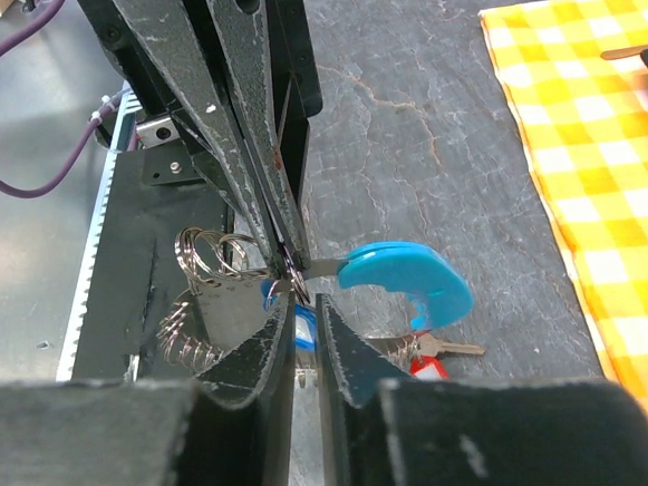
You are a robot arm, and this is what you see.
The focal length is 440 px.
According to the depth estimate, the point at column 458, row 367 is 298 millimetres from the camera.
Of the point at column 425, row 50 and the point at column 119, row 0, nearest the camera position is the point at column 119, row 0.
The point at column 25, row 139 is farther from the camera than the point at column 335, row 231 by 101 millimetres.
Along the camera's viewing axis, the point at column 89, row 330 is 339 millimetres out.
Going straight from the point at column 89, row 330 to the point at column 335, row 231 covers 212 millimetres.
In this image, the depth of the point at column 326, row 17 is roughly 502 millimetres.
